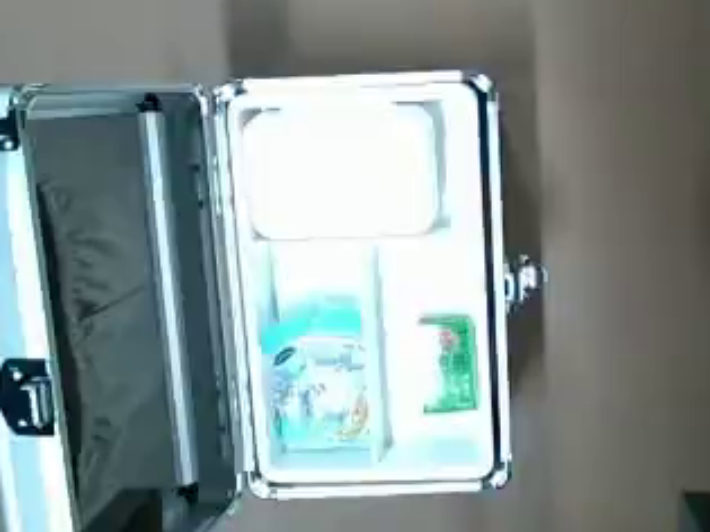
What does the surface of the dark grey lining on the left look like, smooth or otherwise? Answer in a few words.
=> Wrinkled and creased
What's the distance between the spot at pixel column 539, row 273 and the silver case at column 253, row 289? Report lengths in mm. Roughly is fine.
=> 206
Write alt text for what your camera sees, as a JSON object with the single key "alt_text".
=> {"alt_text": "An open silver-framed case seen from above, with a white item, a teal and white packet and a small green packet in its white compartments."}
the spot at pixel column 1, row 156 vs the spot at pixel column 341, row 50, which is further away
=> spot at pixel column 341, row 50
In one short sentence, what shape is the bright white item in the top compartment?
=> It is a rectangle with rounded corners.
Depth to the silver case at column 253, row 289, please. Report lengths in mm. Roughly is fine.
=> 544
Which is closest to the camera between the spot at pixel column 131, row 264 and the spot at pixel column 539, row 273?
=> spot at pixel column 131, row 264
